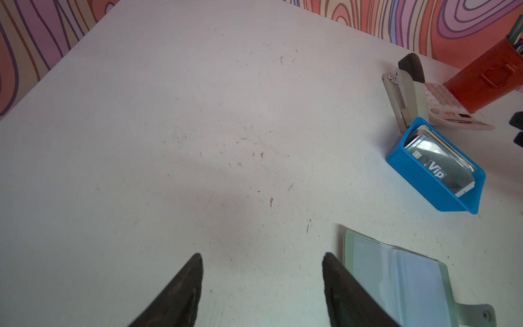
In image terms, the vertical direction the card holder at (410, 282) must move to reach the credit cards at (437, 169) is up.
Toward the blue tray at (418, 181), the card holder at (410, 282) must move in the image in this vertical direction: up.
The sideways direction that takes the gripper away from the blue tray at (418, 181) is left.
